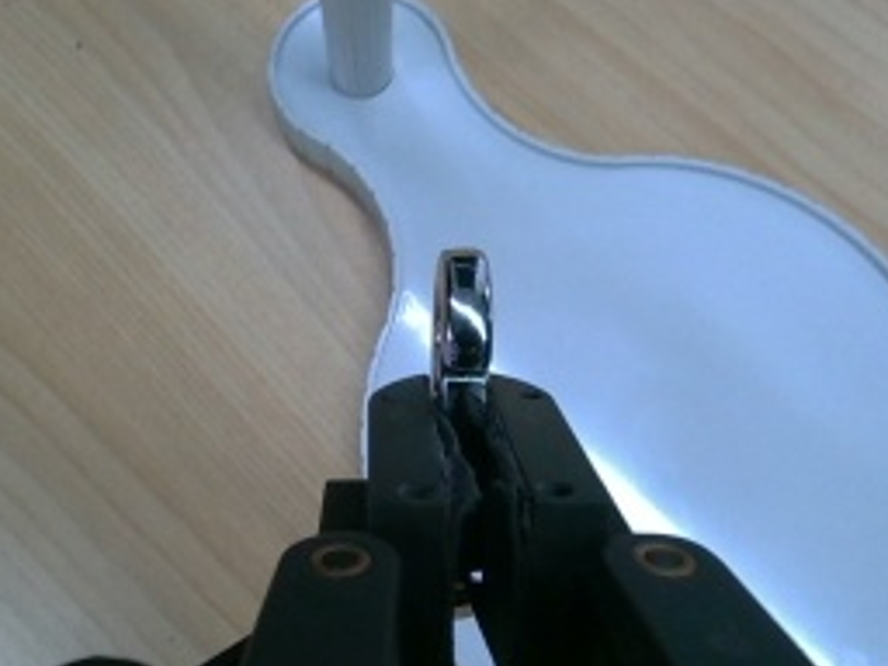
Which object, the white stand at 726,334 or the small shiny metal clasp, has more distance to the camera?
The white stand, it's more distant.
